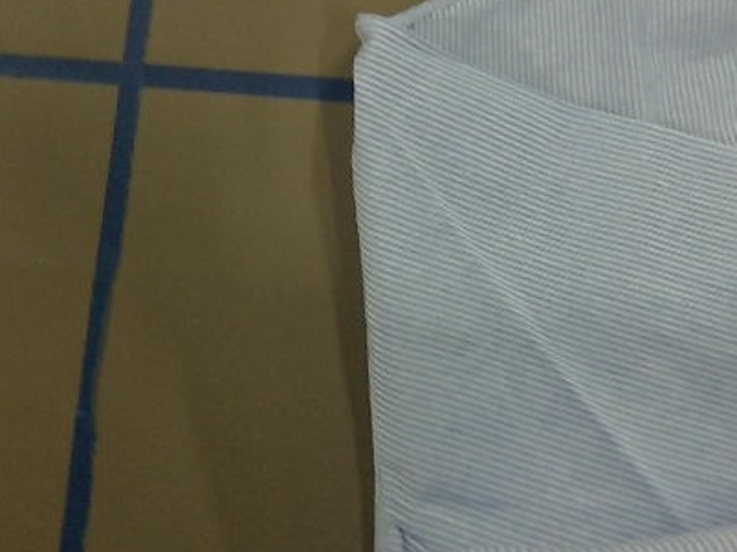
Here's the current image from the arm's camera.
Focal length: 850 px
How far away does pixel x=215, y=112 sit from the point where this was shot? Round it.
Close to 34 cm.
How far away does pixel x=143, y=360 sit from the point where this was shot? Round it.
Close to 33 cm.
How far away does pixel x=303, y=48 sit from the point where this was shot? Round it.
Close to 34 cm.
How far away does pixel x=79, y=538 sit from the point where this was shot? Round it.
Close to 33 cm.
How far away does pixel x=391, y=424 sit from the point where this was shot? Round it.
Close to 32 cm.
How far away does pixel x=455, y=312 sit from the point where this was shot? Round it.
Close to 32 cm.
